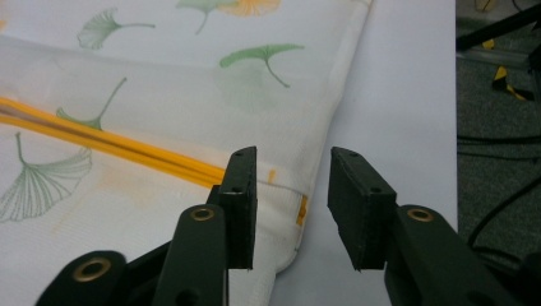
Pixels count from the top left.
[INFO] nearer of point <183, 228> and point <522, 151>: point <183, 228>
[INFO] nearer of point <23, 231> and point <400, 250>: point <400, 250>
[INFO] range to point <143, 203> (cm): 15
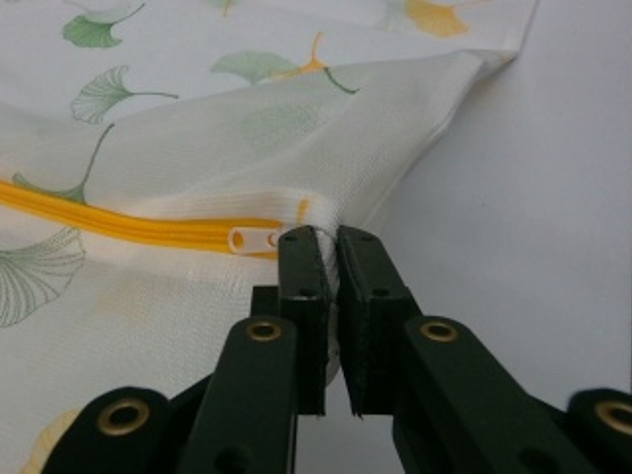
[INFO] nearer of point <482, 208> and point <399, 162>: point <399, 162>
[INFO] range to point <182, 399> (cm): 6
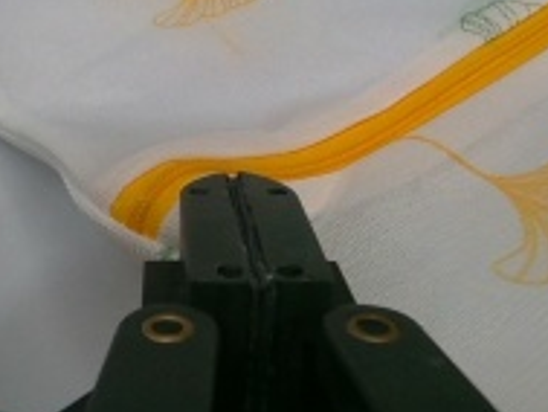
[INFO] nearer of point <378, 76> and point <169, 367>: point <169, 367>
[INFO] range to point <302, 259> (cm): 9
